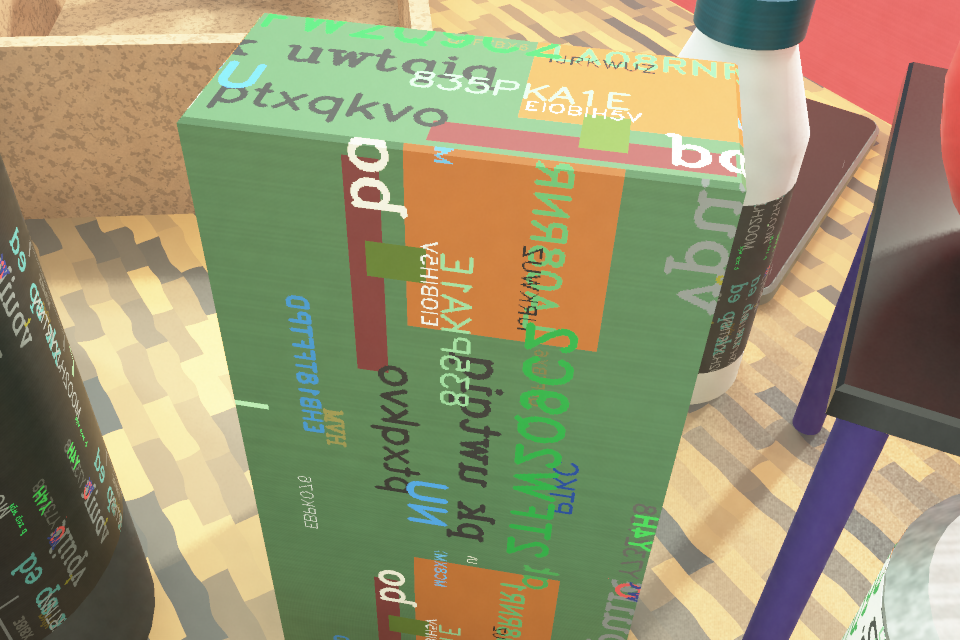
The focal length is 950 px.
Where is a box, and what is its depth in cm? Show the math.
Location: (461, 315)
Edge pixels: (218, 320), (698, 371)
Apparent size = √((698 - 218)² + (371 - 320)²) = 483 px
Physical size ≈ 8.6 cm
Distance = focal length × physical size / apparent size = 950 × 8.6 / 483 = 16.9 cm
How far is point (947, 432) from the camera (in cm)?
15.3
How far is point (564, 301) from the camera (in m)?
0.155
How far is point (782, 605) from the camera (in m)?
0.210
